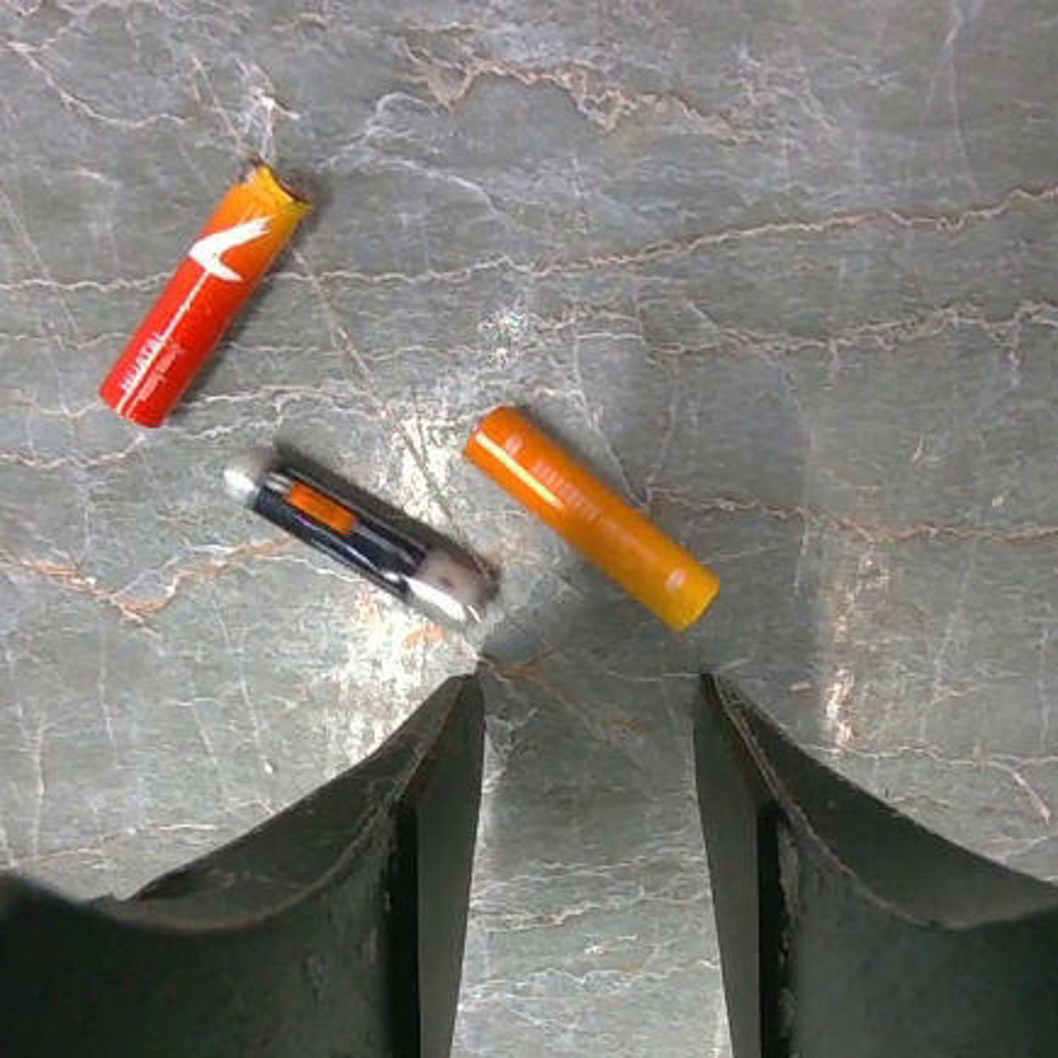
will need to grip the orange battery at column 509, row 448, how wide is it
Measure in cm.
1.0 cm

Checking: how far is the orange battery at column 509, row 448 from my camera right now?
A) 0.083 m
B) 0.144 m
B

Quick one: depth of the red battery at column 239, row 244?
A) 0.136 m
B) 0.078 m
A

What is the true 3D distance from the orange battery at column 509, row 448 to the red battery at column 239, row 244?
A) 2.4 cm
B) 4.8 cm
B

